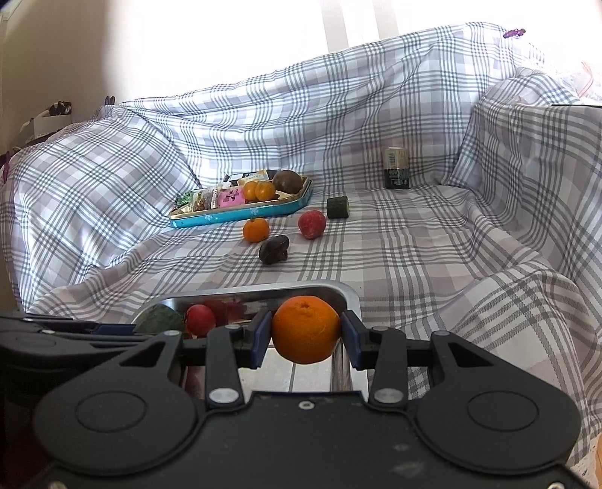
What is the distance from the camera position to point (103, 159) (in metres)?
0.519

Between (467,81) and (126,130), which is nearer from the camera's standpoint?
(467,81)

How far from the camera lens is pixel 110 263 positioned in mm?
449

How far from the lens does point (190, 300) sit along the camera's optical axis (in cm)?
30.3

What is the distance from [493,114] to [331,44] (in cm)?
43.4

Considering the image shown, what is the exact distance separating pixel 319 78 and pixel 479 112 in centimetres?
37.0

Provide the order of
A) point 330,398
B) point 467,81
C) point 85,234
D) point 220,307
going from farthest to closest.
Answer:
point 467,81, point 85,234, point 220,307, point 330,398

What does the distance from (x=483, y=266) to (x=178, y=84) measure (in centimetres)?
84.7

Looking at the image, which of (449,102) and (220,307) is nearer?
(220,307)

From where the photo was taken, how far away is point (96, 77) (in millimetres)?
655

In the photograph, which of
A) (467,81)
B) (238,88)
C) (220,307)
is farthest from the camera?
(238,88)

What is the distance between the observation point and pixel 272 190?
51.9 centimetres

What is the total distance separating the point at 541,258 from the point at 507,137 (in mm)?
236

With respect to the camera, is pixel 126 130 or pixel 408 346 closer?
pixel 408 346

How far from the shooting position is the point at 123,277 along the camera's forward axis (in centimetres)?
38.1

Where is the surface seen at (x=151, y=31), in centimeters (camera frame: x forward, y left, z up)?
(57.8, 48.8, 67.3)

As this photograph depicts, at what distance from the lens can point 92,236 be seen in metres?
0.450

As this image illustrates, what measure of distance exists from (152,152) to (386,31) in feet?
2.232

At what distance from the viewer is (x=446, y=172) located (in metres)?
0.570

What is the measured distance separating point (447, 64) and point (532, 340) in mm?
610

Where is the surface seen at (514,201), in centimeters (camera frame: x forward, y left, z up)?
(34.2, -31.7, 6.9)

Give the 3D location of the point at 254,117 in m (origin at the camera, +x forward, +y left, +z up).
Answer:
(0.669, 0.138, 0.335)

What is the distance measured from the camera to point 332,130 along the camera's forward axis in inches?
24.84
